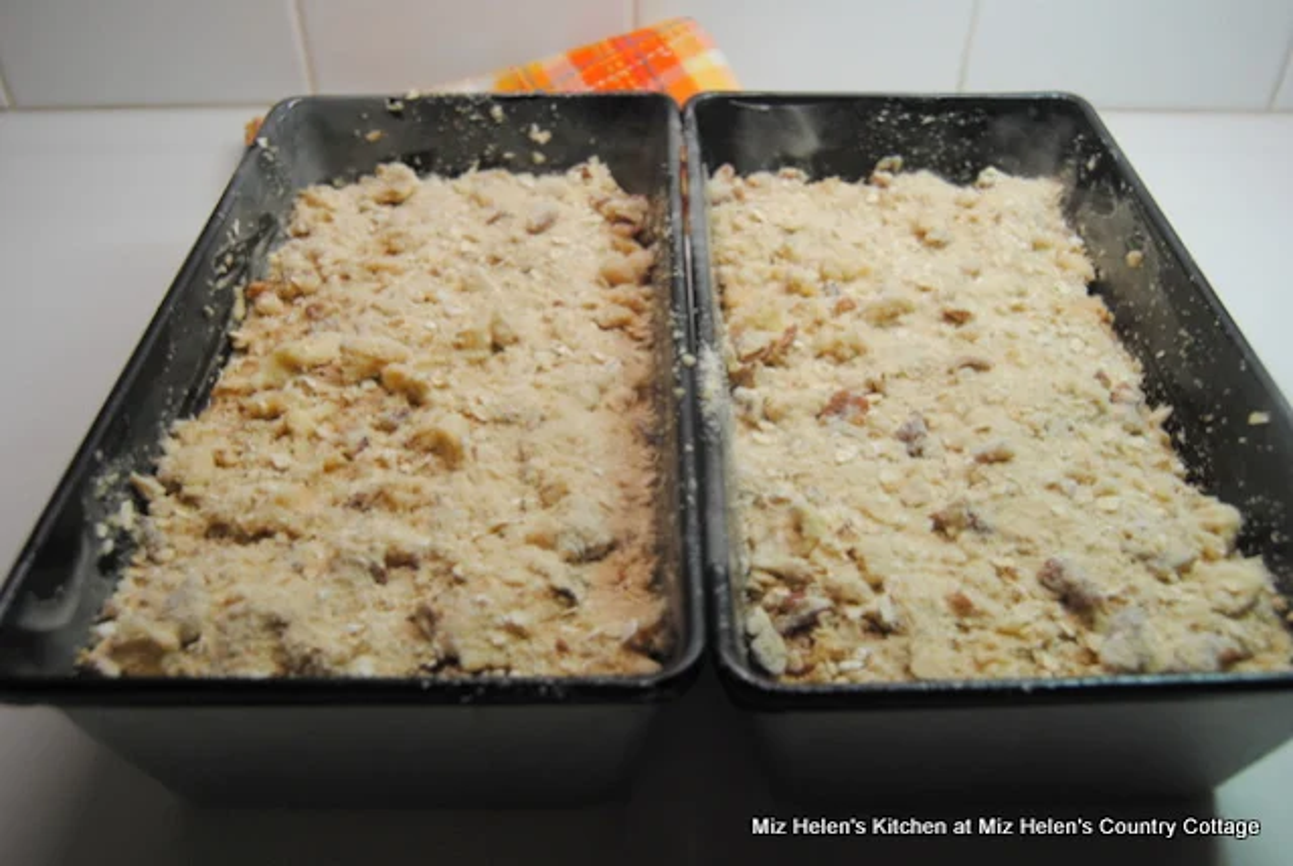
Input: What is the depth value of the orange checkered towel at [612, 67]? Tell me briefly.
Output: 19.7 inches from the camera.
